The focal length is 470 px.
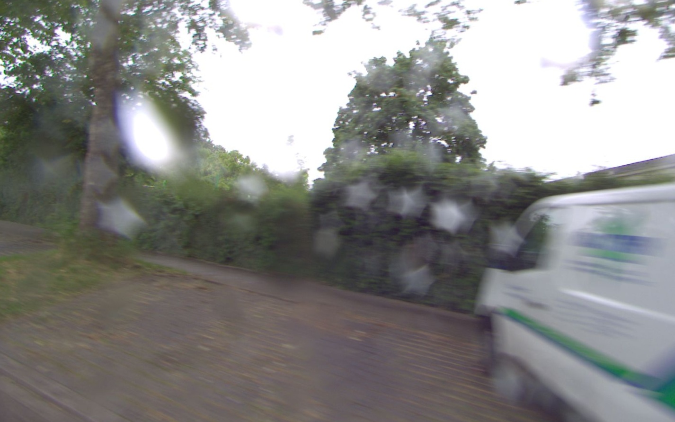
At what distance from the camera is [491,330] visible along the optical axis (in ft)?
16.8

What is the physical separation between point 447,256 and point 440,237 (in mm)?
385

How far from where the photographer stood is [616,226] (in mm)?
2819

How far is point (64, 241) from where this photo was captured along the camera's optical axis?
9195mm

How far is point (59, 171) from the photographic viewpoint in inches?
740

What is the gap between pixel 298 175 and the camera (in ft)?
97.4

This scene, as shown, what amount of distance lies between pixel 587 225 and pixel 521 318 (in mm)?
1255

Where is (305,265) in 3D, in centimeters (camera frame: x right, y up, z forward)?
(-76, -126, 1126)

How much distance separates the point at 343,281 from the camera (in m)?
10.3

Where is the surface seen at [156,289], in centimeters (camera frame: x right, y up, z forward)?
(-313, -133, 839)

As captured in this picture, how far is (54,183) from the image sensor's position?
1882cm

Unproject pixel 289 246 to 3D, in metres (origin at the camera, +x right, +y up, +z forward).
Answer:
(-1.16, -0.86, 11.59)

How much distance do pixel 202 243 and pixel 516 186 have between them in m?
8.61

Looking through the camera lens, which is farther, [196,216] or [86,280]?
[196,216]

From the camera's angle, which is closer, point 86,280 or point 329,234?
point 86,280

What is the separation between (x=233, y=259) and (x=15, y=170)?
14.0 metres

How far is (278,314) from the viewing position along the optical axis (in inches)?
284

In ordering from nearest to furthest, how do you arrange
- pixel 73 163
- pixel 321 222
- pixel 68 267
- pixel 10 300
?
pixel 10 300
pixel 68 267
pixel 321 222
pixel 73 163

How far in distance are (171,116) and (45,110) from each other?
14.9 feet

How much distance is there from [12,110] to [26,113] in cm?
67

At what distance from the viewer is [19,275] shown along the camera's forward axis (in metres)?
8.16

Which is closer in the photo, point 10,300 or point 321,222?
point 10,300

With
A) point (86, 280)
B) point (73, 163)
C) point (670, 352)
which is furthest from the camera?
point (73, 163)
